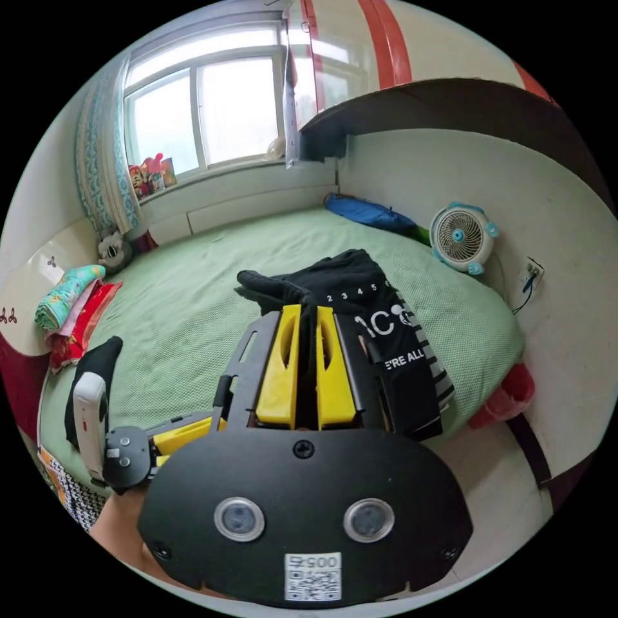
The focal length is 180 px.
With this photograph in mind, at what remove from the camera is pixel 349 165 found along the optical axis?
1.132 metres

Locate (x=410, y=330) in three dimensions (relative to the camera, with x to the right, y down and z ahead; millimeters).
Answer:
(159, 26, 266)

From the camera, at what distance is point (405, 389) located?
0.219 m

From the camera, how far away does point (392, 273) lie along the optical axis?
567 millimetres

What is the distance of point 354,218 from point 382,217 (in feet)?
0.678

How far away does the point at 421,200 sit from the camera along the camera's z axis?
2.504 feet

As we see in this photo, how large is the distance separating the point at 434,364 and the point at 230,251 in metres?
0.931

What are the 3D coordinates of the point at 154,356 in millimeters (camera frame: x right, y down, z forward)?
(-435, 118, 382)

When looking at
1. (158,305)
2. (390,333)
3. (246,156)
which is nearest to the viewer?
(390,333)

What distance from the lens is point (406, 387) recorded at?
0.219 metres

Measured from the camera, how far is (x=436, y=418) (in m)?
0.201

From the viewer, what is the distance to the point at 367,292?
303 mm

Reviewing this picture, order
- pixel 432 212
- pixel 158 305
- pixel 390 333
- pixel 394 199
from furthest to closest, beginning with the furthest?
pixel 394 199 → pixel 432 212 → pixel 158 305 → pixel 390 333

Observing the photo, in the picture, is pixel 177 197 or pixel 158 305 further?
pixel 177 197

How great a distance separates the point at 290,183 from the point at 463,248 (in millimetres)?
1322

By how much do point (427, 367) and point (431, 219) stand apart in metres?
0.919

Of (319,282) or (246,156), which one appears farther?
(246,156)

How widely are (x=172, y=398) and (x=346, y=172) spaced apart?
1742mm

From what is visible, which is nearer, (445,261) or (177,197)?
(445,261)

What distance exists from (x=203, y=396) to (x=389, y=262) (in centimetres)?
70.4

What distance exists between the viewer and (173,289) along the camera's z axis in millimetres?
620

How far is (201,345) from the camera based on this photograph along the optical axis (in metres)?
0.411

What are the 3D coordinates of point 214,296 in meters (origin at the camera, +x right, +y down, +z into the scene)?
(-0.323, -0.060, 0.552)
